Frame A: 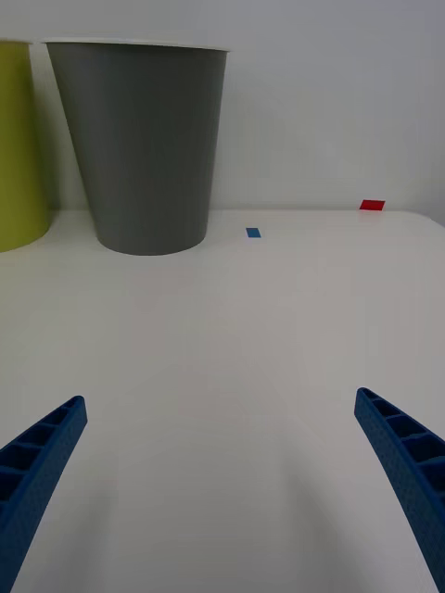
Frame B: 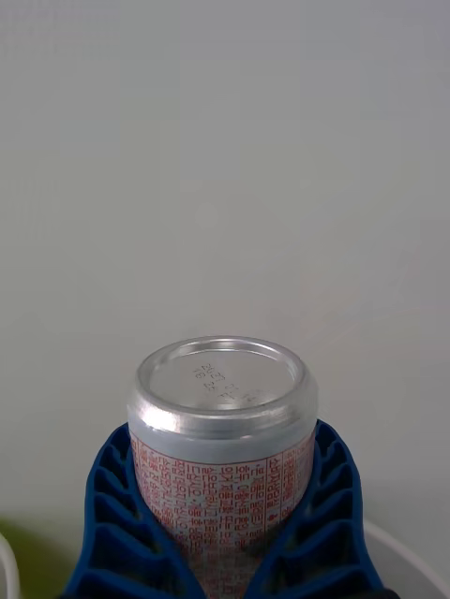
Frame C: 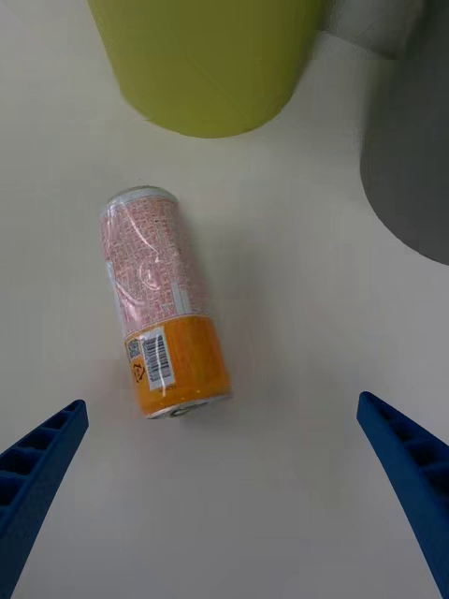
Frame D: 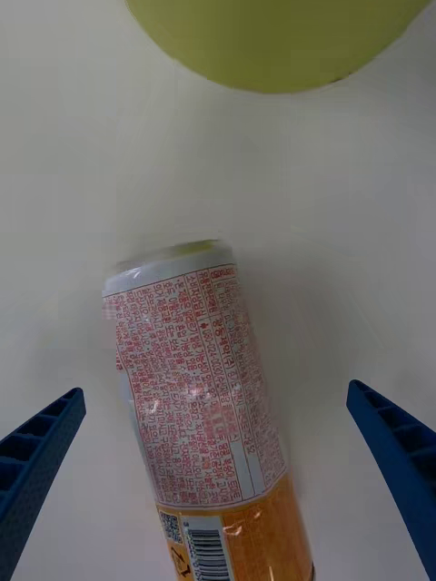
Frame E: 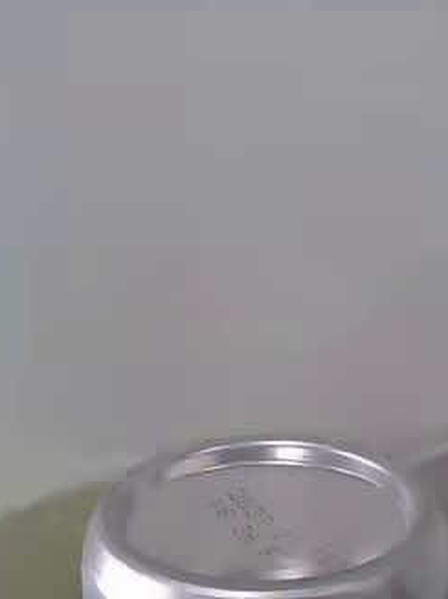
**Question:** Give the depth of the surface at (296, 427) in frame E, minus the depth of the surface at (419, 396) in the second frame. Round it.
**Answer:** 8 inches.

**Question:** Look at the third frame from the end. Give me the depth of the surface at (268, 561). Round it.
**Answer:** 8 inches.

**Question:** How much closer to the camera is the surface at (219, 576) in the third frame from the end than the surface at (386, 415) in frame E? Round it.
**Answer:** 7 inches.

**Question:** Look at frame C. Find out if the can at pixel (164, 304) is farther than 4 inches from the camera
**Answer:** Yep.

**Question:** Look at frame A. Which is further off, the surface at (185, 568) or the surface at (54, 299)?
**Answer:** The surface at (54, 299).

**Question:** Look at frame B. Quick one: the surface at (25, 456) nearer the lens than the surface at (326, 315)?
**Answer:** Nope.

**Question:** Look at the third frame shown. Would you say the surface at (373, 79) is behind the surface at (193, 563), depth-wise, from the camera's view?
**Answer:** Yep.

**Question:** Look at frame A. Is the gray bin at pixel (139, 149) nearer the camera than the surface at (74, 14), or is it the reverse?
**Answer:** The gray bin at pixel (139, 149).

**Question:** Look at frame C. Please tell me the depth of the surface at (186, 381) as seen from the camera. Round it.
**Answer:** 7 inches.

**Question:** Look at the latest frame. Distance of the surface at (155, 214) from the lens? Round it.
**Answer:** 15 inches.

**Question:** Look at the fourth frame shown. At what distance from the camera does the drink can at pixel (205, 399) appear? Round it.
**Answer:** 5 inches.

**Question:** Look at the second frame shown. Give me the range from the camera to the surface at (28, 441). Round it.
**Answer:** 9 inches.

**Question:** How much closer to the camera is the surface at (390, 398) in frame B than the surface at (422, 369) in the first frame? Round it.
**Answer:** 4 inches.

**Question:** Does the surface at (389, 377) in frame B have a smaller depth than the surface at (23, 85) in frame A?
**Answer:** Yep.

